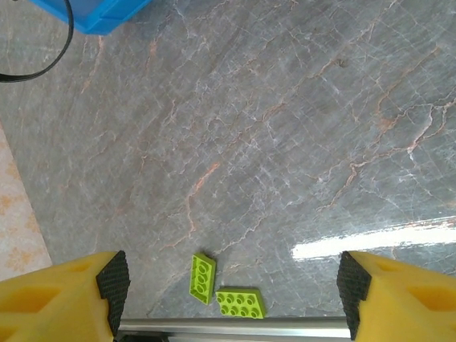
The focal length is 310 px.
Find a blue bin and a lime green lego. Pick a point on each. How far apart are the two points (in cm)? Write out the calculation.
Blue bin: at (100, 8), depth ~ 35.5 cm
Lime green lego: at (238, 302), depth ~ 37.8 cm
Difference across the image ~ 38.0 cm
Depth difference = 37.8 - 35.5 = 2.3 cm
Total distance = sqrt(difference across the image**2 + depth difference**2) = sqrt(38.0**2 + 2.3**2) = 38.1 cm
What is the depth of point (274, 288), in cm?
35.9
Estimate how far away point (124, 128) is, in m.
0.460
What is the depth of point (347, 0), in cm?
25.8
